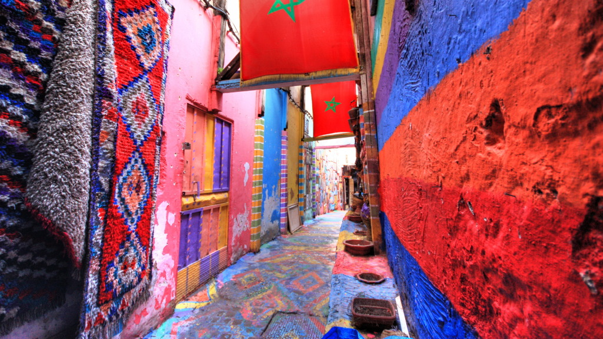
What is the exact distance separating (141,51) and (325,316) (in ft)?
10.4

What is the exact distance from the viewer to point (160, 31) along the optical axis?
2.19m

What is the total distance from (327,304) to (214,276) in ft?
5.77

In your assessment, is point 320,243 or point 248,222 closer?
point 248,222

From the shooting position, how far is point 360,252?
2.72 meters

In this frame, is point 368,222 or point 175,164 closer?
point 175,164

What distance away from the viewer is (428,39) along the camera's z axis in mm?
825

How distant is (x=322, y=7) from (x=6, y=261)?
3034 mm

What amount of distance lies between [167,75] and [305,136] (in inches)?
268

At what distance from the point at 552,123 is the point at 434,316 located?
0.85 meters

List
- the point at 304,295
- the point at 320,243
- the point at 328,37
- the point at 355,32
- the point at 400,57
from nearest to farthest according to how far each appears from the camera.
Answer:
the point at 400,57, the point at 328,37, the point at 304,295, the point at 355,32, the point at 320,243

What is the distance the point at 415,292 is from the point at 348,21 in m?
2.47

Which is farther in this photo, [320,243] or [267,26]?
[320,243]

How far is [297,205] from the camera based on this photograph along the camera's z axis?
8.13 meters

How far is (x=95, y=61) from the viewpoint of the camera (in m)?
1.55

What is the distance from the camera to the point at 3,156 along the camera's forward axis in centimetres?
122

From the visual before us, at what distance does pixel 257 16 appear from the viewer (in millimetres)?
2615

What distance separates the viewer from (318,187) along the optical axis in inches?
442

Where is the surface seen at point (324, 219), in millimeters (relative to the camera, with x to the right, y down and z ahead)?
(982, 2125, 9969)

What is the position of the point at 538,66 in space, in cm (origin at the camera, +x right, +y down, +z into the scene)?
(33, -15, 33)

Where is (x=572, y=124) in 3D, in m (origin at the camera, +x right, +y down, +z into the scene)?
(0.34, -0.06, 0.29)

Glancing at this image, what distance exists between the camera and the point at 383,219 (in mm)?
2674

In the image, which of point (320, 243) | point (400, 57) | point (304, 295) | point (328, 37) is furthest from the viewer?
point (320, 243)
